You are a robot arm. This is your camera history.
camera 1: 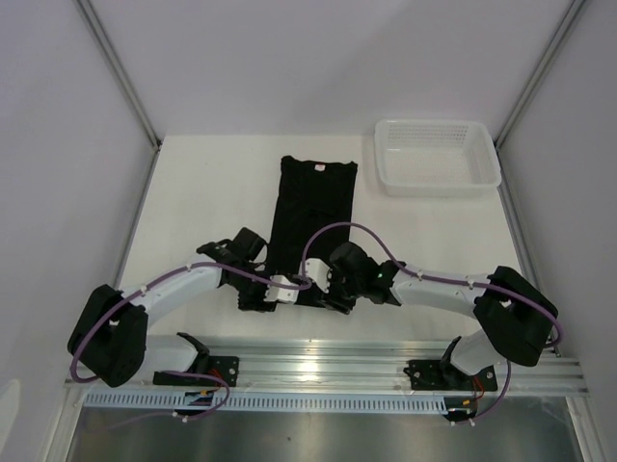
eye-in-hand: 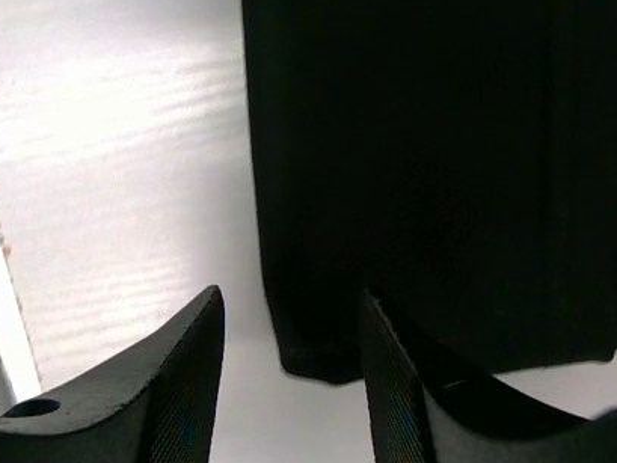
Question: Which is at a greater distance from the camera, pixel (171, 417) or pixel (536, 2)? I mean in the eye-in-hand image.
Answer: pixel (536, 2)

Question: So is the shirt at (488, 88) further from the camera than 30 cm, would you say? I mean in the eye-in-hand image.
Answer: no

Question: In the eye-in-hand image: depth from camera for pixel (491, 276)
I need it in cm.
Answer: 17.2 cm

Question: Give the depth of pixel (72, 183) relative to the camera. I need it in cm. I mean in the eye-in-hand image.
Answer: 17.0 cm

